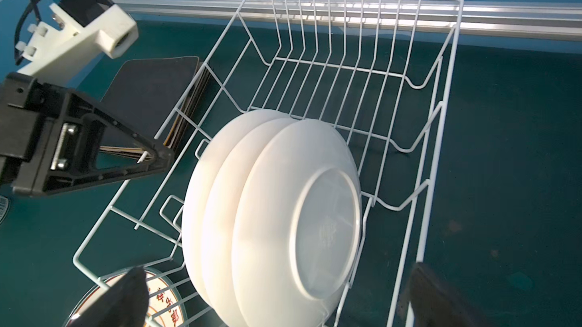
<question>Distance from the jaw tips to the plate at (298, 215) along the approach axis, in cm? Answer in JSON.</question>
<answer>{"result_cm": 10.3}</answer>
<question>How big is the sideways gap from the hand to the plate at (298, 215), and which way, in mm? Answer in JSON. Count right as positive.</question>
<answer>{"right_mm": 24}</answer>
